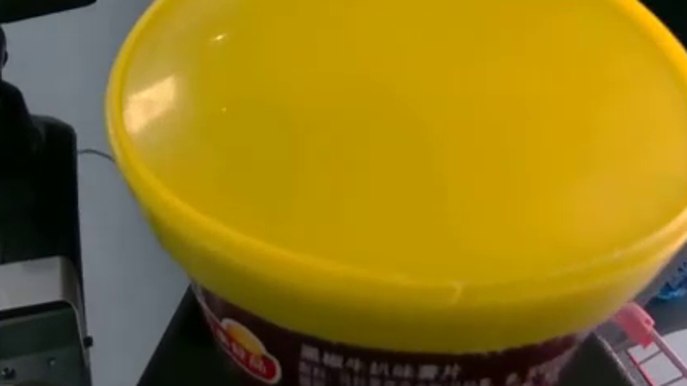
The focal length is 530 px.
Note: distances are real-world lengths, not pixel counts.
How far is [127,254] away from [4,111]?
101.9 cm

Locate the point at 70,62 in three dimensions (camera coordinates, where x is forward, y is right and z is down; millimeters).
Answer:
(1995, -1038, -496)

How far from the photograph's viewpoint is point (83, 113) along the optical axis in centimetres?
180.2

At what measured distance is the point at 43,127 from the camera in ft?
1.838

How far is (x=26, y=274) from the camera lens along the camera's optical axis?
0.455m

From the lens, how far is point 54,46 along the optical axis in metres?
2.072

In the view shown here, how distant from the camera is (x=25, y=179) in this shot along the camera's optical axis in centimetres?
52.2

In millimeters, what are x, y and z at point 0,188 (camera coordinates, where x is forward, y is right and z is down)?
(511, -338, -5)

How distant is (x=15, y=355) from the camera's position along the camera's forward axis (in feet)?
1.408

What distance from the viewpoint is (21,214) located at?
0.497 m

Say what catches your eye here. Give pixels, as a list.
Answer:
- lid [415,124]

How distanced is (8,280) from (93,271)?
3.476 ft

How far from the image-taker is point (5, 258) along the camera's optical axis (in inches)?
18.31
